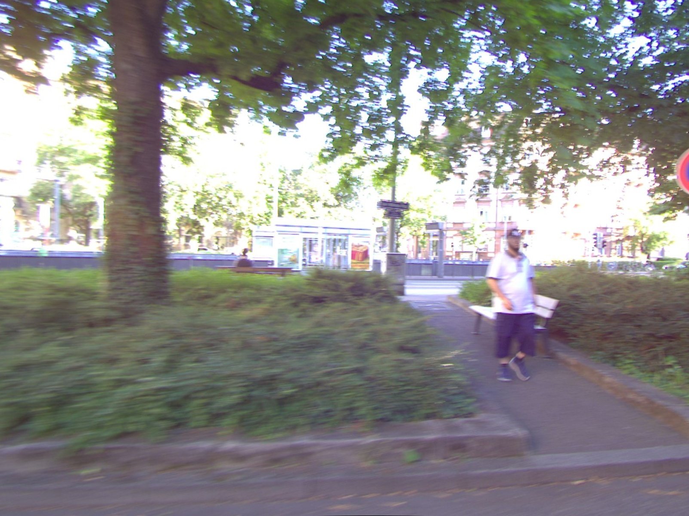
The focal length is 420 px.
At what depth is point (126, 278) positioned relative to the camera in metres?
5.53

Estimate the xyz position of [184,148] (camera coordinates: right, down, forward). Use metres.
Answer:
(-4.01, -2.65, 11.02)

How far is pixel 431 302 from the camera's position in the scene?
35.1ft

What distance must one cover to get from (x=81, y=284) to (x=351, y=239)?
16.5 metres

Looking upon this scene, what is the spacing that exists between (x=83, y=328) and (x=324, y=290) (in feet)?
11.0

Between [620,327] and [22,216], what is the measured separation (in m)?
53.3

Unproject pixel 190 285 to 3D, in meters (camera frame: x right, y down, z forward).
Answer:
(-2.82, 0.49, 8.05)

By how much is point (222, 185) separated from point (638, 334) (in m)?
38.0

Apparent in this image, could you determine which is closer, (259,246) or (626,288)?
(626,288)

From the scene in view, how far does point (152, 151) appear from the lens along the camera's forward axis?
5743mm

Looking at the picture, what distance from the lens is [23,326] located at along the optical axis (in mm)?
4770

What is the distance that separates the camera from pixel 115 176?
17.9ft

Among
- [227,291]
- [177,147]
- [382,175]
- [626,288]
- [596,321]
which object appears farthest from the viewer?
[177,147]

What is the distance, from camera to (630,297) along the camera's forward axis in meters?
5.72

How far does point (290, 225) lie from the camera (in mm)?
21826

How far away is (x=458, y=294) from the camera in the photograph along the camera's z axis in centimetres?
1126

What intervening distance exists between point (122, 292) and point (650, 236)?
6148 cm

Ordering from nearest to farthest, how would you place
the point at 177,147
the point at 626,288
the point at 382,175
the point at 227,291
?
the point at 626,288 → the point at 227,291 → the point at 382,175 → the point at 177,147

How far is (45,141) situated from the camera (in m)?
42.5

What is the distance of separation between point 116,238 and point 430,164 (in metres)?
6.65

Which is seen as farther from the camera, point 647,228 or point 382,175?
point 647,228

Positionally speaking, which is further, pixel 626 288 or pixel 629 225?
pixel 629 225

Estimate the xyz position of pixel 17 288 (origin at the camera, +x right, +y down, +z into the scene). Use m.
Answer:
(-4.35, 0.40, 5.99)
